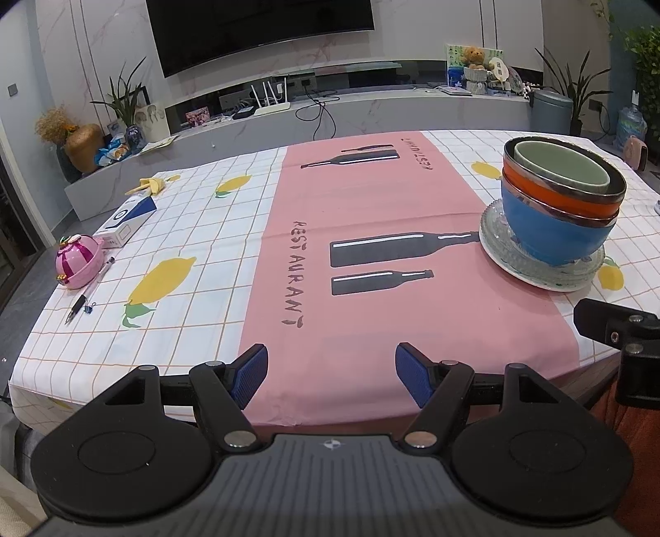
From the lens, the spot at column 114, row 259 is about 39.6 cm away.
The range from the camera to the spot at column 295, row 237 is 36.2 cm.
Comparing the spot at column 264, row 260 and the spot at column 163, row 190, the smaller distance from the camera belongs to the spot at column 264, row 260.
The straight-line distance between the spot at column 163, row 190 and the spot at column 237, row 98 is 129.4 cm.
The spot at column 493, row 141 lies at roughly 53.8 cm from the camera.
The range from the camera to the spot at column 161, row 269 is 35.9 cm.
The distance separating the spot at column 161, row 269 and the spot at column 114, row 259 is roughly 12.5 cm.
